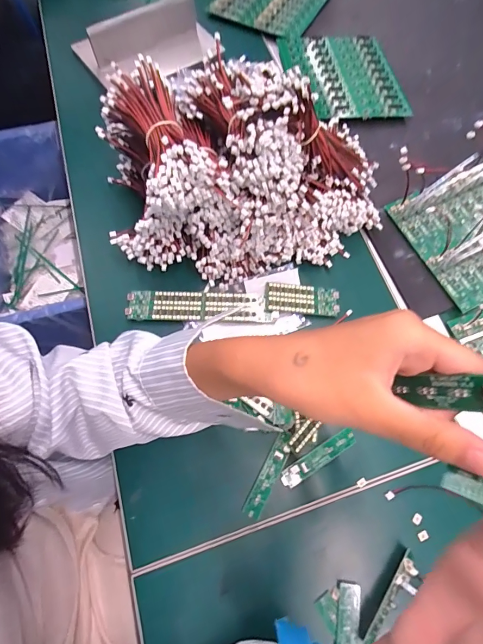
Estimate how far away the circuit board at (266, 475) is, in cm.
35.8
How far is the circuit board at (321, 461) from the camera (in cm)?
37.2
